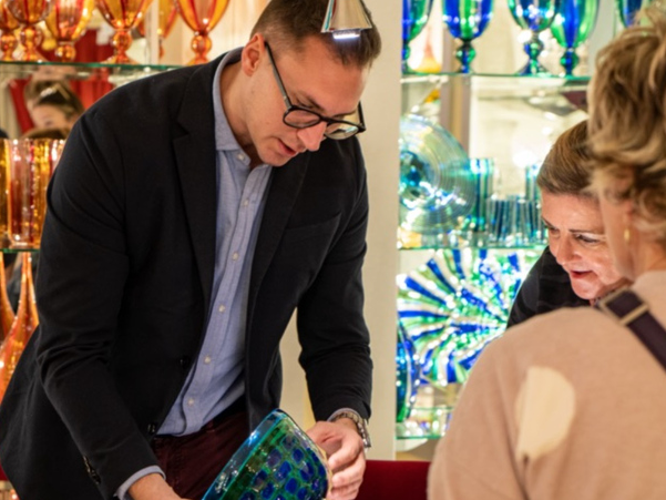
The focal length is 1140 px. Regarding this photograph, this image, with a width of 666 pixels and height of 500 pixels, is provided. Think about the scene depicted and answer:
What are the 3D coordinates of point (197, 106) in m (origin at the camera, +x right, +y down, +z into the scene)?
(-0.23, -0.24, 1.90)

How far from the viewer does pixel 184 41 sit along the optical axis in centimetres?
293

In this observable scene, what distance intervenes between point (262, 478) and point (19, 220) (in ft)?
4.84

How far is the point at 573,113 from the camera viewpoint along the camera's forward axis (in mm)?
3337

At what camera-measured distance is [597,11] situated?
116 inches

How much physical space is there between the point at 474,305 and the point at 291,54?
1.39 m

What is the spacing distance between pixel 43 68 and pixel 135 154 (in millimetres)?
987

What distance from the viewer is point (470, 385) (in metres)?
1.00

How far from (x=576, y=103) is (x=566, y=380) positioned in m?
2.32

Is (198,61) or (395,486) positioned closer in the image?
(395,486)

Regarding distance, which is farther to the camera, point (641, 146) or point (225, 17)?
point (225, 17)

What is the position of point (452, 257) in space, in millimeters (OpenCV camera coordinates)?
(315, 20, 2990)

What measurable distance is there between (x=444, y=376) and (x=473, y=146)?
89 cm

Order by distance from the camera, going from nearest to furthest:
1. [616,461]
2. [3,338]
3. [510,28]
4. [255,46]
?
[616,461] → [255,46] → [3,338] → [510,28]

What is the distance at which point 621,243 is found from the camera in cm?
103

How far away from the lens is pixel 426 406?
116 inches

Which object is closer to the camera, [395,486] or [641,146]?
[641,146]

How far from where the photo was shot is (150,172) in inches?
72.8

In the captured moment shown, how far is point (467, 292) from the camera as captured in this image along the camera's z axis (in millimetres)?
3022

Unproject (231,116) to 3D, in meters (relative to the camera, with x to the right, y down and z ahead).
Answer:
(-0.17, -0.23, 1.93)

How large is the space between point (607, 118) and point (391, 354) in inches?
67.9

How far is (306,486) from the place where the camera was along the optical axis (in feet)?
4.51

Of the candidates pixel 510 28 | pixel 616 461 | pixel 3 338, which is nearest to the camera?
pixel 616 461
